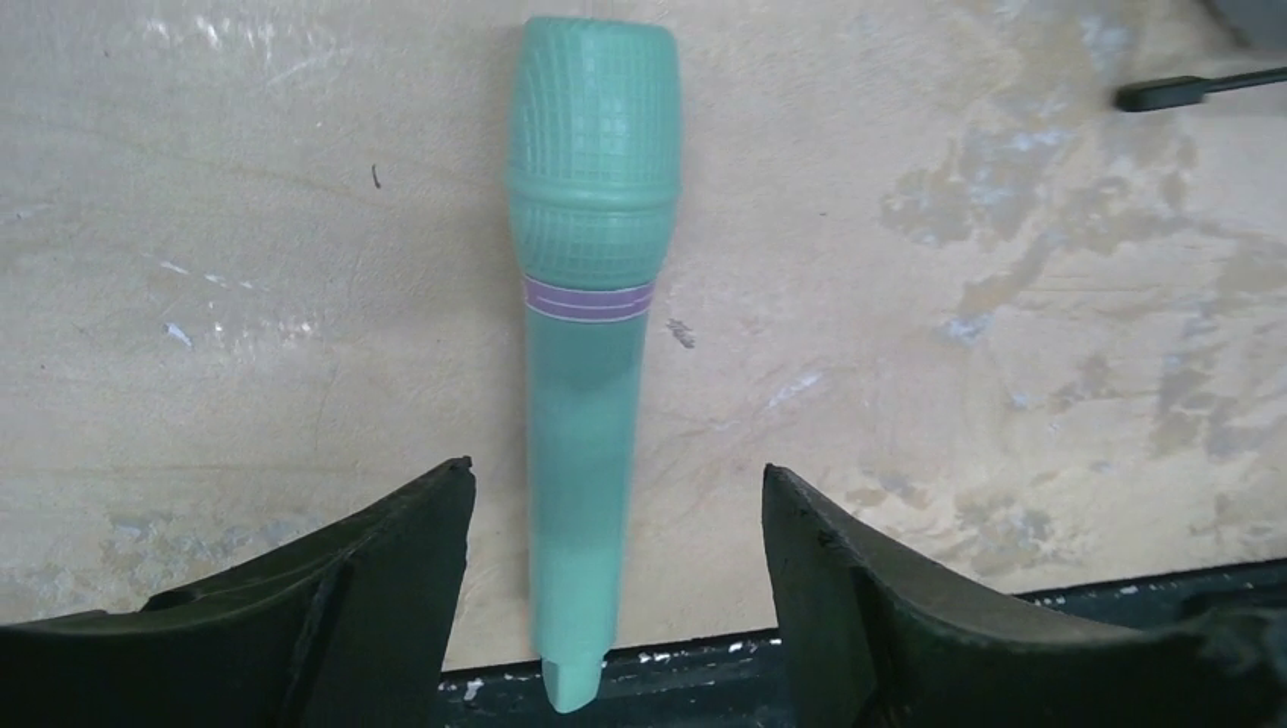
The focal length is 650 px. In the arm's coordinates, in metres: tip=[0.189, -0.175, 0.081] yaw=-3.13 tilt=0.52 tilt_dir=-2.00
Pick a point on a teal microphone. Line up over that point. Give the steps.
Teal microphone: at (585, 349)
Spot straight below the gripper: (591, 406)
Offset right in the picture ≈ -0.002 m
Offset up in the picture ≈ 0.017 m
Picture right, in the arm's axes = (cos(yaw), sin(yaw)) = (cos(-3.13), sin(-3.13)) = (-1.000, -0.012)
Picture up, in the arm's axes = (-sin(yaw), cos(yaw)) = (0.012, -1.000)
Move = offset right × picture right + offset up × picture up = -0.002 × (-1.000, -0.012) + 0.017 × (0.012, -1.000) = (0.002, -0.017) m
Goal = tip + move = (0.189, -0.175) + (0.002, -0.017) = (0.191, -0.192) m
Distance to move = √(0.002² + (-0.017)²) = 0.017 m
Lined up before the move (within 0.02 m)? 0.017 < 0.02, so yes
